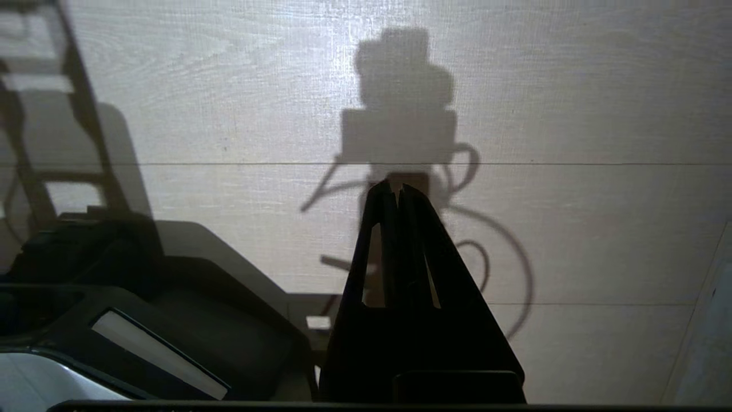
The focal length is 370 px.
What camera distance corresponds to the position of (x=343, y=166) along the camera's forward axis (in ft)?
1.436

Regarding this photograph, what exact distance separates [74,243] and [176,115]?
170mm

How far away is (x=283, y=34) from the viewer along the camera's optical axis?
0.387 m

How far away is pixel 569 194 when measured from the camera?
17.61 inches

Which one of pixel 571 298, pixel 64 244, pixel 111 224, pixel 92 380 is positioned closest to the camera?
pixel 92 380

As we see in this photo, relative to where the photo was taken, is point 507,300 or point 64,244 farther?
point 507,300

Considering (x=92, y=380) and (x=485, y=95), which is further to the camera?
(x=485, y=95)

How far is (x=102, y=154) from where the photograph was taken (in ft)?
1.431

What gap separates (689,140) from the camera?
422mm

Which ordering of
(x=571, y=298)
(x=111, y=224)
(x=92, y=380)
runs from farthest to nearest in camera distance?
(x=571, y=298) → (x=111, y=224) → (x=92, y=380)

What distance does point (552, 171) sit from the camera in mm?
437

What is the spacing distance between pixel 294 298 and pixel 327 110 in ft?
0.841

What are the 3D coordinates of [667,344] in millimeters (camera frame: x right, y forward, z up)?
(437, 530, -203)

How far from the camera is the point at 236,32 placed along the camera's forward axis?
0.387 m

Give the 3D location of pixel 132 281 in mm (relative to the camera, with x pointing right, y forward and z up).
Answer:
(-274, 426, -89)

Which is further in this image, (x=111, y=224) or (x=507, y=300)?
(x=507, y=300)

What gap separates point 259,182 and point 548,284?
1.311 ft

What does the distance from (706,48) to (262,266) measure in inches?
22.24

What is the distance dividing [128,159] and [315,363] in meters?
0.371

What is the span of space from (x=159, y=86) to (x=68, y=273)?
21.3 cm

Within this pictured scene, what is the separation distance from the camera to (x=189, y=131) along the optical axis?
0.425m

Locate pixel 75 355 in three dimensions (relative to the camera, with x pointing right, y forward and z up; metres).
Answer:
(-0.193, 0.241, -0.099)

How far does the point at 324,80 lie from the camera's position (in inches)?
15.88
